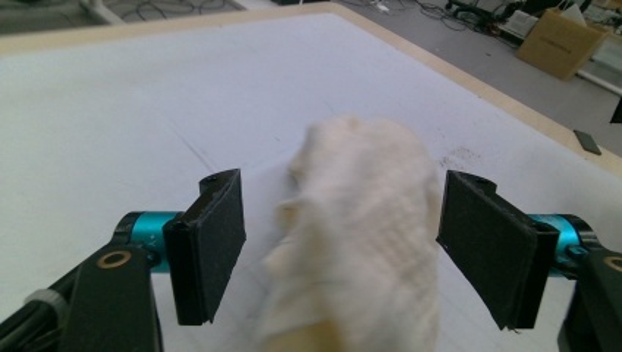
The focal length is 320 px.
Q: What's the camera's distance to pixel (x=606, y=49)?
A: Close to 2.592 m.
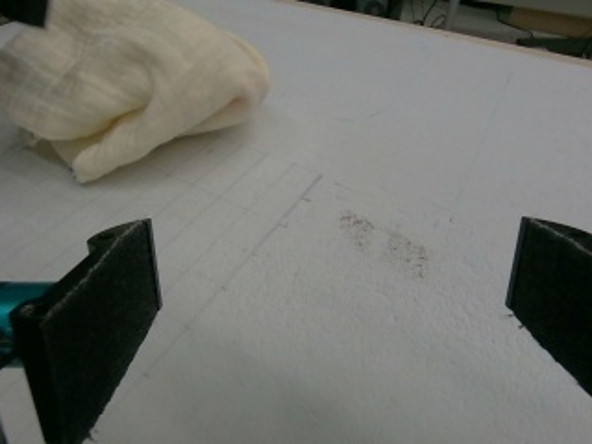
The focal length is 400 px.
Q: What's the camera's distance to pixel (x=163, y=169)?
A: Close to 0.243 m.
